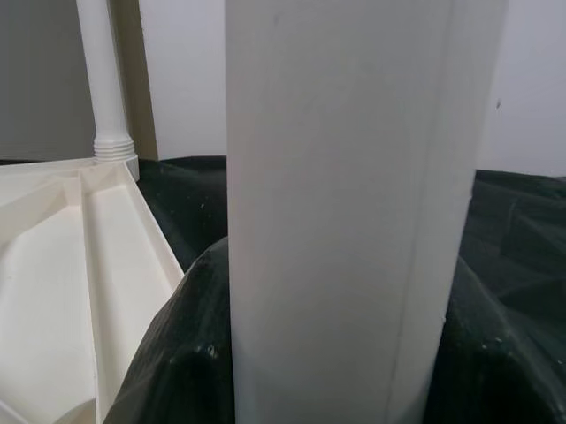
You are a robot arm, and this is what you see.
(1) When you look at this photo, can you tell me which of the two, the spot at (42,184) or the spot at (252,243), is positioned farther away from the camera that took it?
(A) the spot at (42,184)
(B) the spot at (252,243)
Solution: (A)
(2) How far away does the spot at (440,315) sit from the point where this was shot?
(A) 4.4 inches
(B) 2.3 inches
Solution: (B)
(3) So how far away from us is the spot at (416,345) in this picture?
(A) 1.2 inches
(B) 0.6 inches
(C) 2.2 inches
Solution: (C)
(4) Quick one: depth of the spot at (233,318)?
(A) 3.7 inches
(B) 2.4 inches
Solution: (B)
